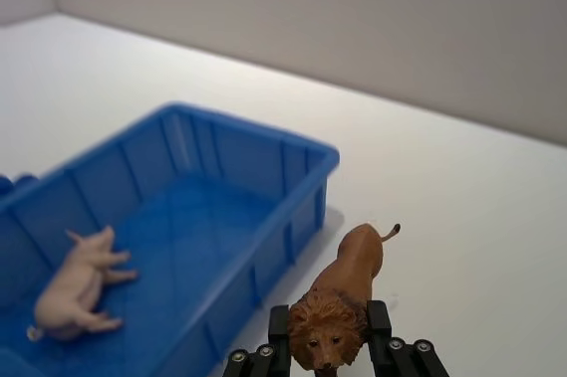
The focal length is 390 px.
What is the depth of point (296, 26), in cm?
54.5
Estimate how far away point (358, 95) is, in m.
0.539
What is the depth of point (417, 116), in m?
0.500
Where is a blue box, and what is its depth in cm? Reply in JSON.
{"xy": [211, 196], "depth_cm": 37.2}
